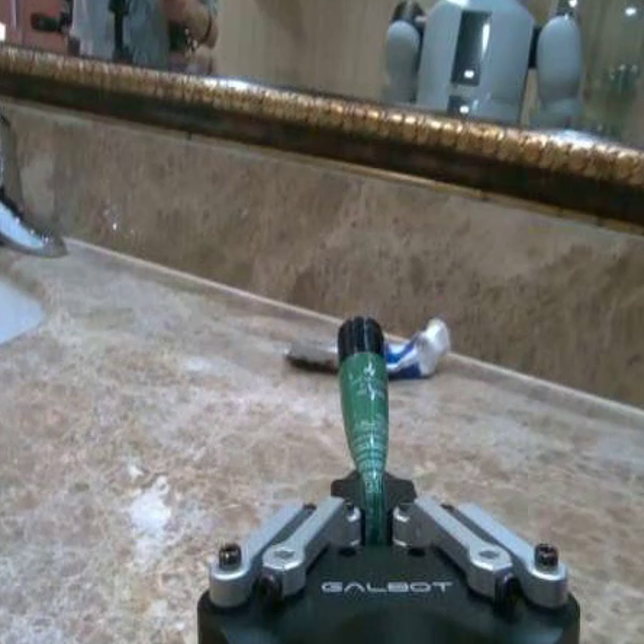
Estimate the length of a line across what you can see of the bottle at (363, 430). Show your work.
True size: about 2.0 cm
Endpoints: (345, 431), (387, 430)
Size in the image = sqrt((387 - 345)^2 + (431 - 430)^2) = 42 px
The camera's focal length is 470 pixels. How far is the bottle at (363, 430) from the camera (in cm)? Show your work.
Depth = focal length * true size / size in the image = 470 * 2.0 / 42 = 22.4 cm
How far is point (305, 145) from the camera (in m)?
0.517
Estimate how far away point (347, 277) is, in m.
0.524
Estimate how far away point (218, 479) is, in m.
0.259
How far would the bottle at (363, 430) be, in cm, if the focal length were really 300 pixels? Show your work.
Depth = focal length * true size / size in the image = 300 * 2.0 / 42 = 14.3 cm
